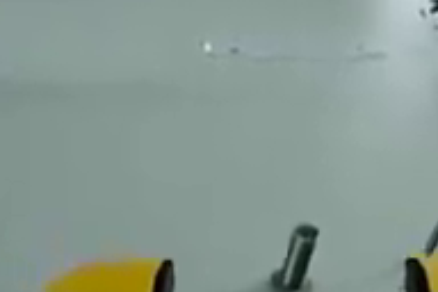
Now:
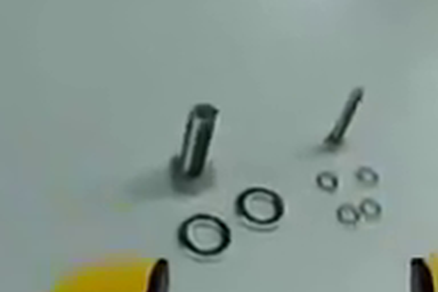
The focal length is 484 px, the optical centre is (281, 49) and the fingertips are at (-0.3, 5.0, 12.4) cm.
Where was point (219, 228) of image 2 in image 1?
out of view
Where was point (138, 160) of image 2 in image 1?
[239, 272]
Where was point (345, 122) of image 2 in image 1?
[436, 240]
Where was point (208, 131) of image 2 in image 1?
[309, 249]
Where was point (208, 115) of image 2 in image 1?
[310, 234]
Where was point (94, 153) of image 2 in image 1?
[198, 263]
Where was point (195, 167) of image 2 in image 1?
[294, 281]
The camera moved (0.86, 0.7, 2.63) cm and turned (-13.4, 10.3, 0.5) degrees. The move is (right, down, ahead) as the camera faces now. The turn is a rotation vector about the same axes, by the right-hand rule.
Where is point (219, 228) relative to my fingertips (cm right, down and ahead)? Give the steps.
In image 1: out of view, so can't triangulate
Estimated depth ≈ 31.1 cm
Right of the camera ≈ -4.2 cm
Down from the camera ≈ 12.1 cm
Offset = (right, down, depth) − fingertips = (-4.2, 12.1, 31.1) − (-0.3, 5.0, 12.4) = (-3.9, 7.1, 18.7) cm
Would closing now pinch that exact spot? no
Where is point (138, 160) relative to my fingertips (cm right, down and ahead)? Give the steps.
In image 1: (239, 272)
Lens distortion: too large to triangulate
Estimated depth ≈ 33.7 cm
Right of the camera ≈ -10.5 cm
Down from the camera ≈ 8.1 cm
Offset = (right, down, depth) − fingertips = (-10.5, 8.1, 33.7) − (-0.3, 5.0, 12.4) = (-10.2, 3.1, 21.3) cm
Would closing now pinch that exact spot? no
